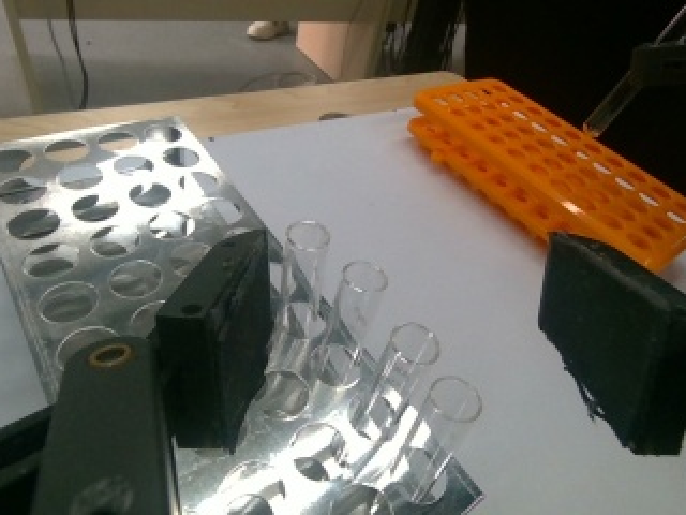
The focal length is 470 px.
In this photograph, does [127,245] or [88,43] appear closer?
[127,245]

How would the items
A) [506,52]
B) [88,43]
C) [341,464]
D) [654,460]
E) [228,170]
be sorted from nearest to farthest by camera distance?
1. [341,464]
2. [654,460]
3. [228,170]
4. [506,52]
5. [88,43]

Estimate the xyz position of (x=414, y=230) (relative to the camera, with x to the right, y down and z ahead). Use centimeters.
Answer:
(5.5, -2.0, 35.4)

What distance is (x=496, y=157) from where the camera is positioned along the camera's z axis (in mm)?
367

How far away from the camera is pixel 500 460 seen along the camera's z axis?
0.236 metres

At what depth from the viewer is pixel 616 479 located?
0.239m

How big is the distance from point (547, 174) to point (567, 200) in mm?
30

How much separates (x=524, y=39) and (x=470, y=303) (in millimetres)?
1192

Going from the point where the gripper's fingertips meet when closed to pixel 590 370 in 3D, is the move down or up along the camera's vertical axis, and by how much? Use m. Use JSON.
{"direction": "down", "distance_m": 0.019}

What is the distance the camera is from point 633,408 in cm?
7.4

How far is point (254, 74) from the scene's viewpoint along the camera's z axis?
2.023m

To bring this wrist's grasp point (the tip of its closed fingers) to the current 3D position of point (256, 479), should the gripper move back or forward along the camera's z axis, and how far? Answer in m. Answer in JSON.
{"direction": "forward", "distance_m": 0.028}

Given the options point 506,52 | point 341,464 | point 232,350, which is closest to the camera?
point 232,350

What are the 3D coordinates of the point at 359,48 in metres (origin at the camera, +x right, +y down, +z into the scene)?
(0.065, -0.839, 1.862)

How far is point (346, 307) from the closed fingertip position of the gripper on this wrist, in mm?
48

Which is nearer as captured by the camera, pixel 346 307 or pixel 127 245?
pixel 346 307

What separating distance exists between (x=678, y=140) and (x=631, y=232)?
0.837m

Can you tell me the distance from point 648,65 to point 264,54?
2151mm

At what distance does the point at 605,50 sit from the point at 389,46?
972 millimetres

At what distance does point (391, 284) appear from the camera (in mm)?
310

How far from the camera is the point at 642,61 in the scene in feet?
0.949

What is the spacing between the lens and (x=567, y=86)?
115.2cm

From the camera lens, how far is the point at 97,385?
63 mm

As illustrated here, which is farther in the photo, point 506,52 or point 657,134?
point 506,52

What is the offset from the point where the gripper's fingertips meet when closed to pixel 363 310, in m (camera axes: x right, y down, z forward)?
(-0.007, 0.015, 0.043)

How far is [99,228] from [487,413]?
0.703 ft

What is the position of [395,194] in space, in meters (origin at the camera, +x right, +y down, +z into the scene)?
(0.043, -0.052, 0.382)
